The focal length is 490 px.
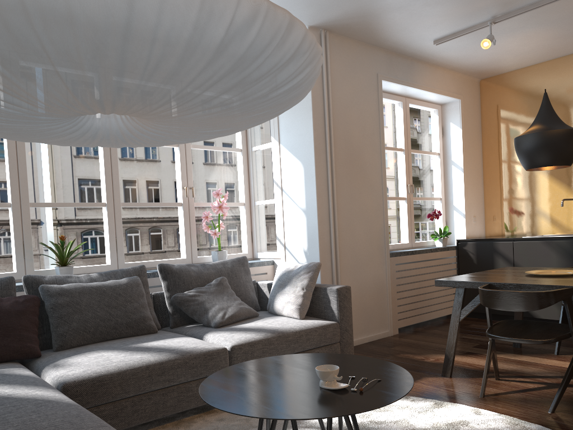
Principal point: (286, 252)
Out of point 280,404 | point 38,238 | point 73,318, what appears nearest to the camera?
point 280,404

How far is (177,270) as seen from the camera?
3742 millimetres

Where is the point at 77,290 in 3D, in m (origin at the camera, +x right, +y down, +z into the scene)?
(-1.32, 0.24, 3.13)

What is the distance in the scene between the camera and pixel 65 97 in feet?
4.29

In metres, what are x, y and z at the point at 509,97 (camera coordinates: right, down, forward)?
(2.59, -1.80, 5.75)

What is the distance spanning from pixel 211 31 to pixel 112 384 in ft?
6.27

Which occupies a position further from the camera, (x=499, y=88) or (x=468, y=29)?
(x=499, y=88)

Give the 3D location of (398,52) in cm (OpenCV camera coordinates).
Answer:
(111, -198, 490)

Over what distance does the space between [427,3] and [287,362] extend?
3.11 meters

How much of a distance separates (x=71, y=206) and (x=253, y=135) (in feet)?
47.9

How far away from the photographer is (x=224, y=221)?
53.2m

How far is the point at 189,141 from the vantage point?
6.66 feet

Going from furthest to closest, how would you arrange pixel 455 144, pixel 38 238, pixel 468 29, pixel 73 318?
pixel 38 238
pixel 455 144
pixel 468 29
pixel 73 318

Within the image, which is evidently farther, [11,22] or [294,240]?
[294,240]

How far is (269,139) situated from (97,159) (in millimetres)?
17797

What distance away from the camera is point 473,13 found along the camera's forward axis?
4.09 metres

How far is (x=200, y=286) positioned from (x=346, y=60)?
2440 millimetres

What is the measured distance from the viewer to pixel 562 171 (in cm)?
537

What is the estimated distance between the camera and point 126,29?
1.09m

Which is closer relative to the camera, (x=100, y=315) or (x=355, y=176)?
(x=100, y=315)

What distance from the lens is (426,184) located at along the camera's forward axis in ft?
168

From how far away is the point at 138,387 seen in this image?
258cm

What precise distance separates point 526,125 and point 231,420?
478 cm
